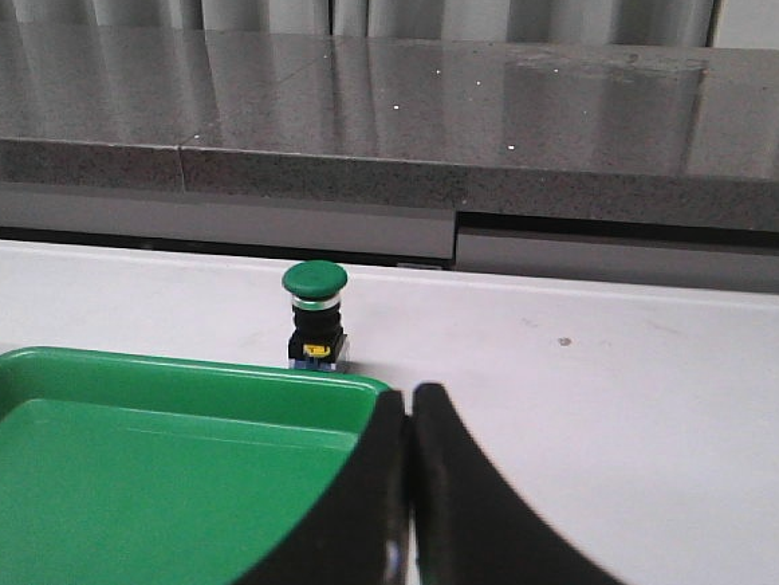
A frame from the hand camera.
[request] Range to the green button at (x=311, y=279)?
[A] 710mm
[B] 386mm
[reply] [B] 386mm
[request] Range to the green tray at (x=138, y=474)?
[A] 704mm
[B] 349mm
[C] 1419mm
[reply] [B] 349mm
[request] How far to the side of the end effector does the green tray at (x=138, y=474) lie?
[A] right by 144mm
[B] left by 144mm
[reply] [B] left by 144mm
[request] gripper has to go right for the green button at (x=311, y=279)?
[A] No
[B] Yes
[reply] [A] No
